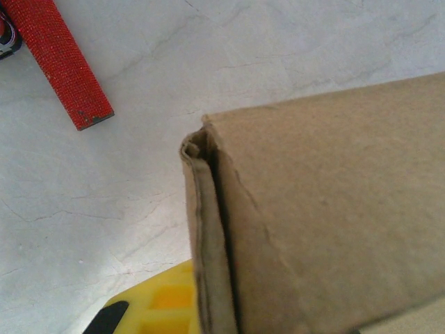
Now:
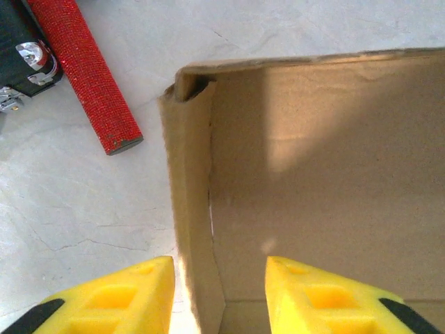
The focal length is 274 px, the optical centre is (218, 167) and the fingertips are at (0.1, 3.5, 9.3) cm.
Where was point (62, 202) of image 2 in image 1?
[32, 176]
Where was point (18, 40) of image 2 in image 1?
out of view
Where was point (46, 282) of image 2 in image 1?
[24, 250]
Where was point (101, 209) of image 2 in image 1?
[73, 182]
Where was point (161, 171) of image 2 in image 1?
[133, 144]
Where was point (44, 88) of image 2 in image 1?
[1, 58]
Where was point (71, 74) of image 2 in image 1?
[32, 45]
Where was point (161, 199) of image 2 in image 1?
[133, 171]
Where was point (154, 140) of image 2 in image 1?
[126, 114]
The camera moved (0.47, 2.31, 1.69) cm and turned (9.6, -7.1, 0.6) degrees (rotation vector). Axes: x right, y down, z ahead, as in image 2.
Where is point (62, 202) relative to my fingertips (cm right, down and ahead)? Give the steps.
In image 1: (32, 176)
Lens distortion: small
With the camera's turn undone = (32, 176) rotated by (-9.6, 7.1, -0.6) degrees = (75, 222)
Disparity in y = 222 - 202 = 20 px
Pixels from centre = 222 - 167 = 55 px
Depth = (focal length * move down - pixels from centre * move ahead) / disparity = (274 * 2.31 - 55 * 1.69) / 20 = (632.94 - 92.95) / 20 = 539.99 / 20 = 27.0 cm
Right of the camera ~ -15.6 cm
Down from the camera ~ 3.5 cm
Offset = (right, down, depth) - fingertips = (-15.6, 3.5, 27.0) - (0.1, 3.5, 9.3) = (-15.7, 0.0, 17.7) cm
Between the fingers? no
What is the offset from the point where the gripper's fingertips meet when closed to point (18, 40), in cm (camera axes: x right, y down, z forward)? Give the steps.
In image 1: out of view, so can't triangulate
Depth by eye ~ 21.0 cm
Right of the camera ~ -15.5 cm
Down from the camera ~ -9.9 cm
Offset = (right, down, depth) - fingertips = (-15.5, -9.9, 21.0) - (0.1, 3.5, 9.3) = (-15.6, -13.4, 11.7) cm
Between the fingers? no
